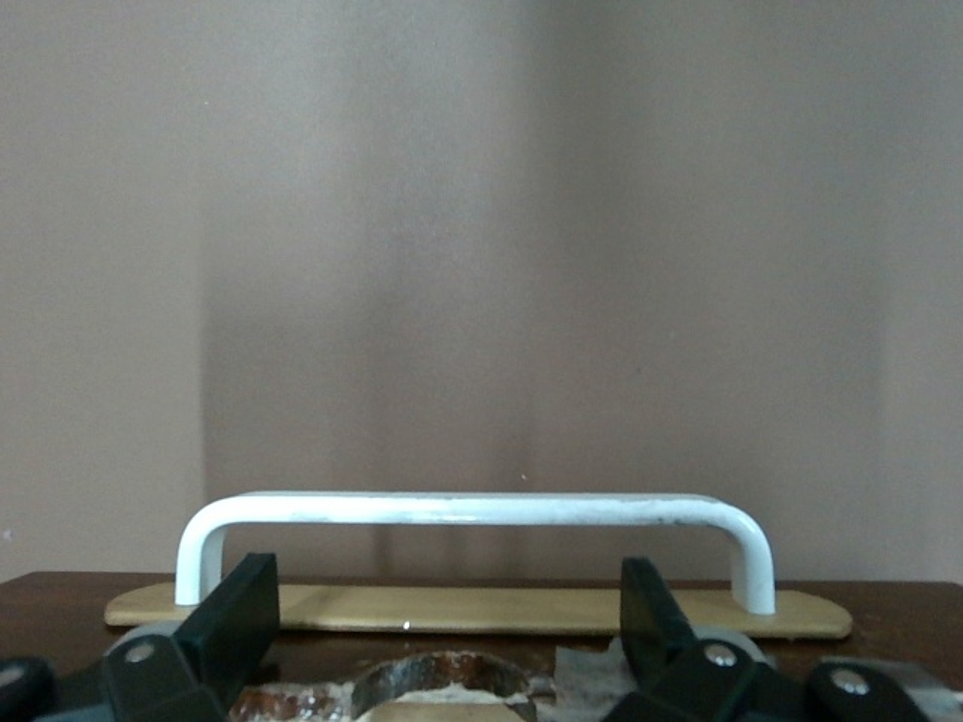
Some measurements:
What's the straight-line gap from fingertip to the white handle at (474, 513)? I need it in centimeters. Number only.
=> 2.6
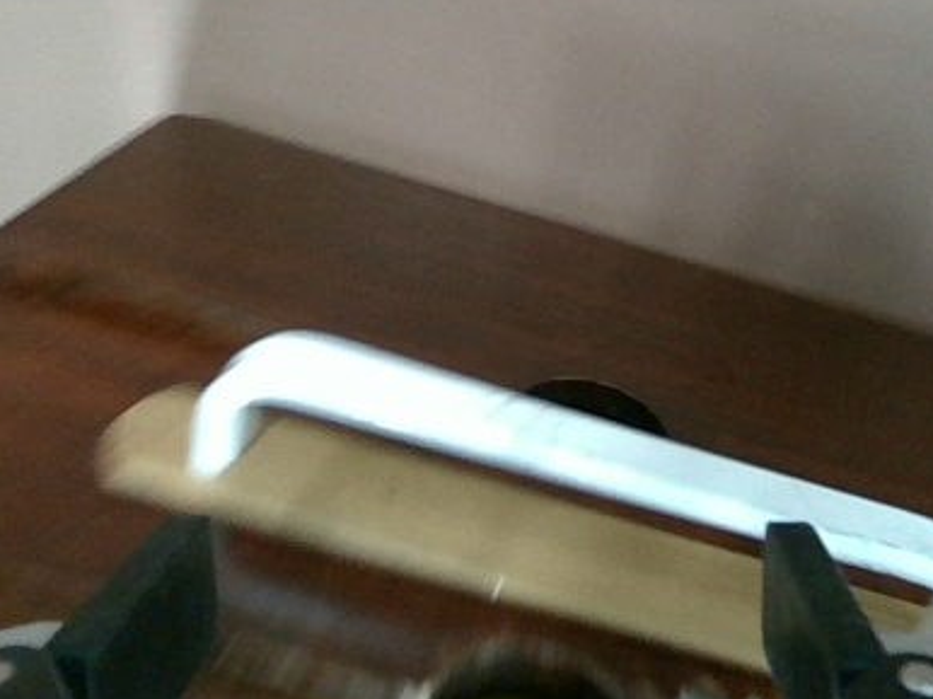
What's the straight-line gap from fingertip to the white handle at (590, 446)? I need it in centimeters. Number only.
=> 3.3
